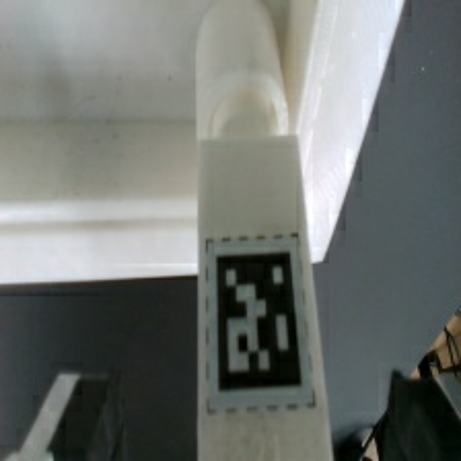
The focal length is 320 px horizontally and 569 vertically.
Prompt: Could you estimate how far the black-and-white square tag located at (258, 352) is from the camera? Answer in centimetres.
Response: About 8.1 centimetres.

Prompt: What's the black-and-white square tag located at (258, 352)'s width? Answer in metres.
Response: About 0.024 metres.

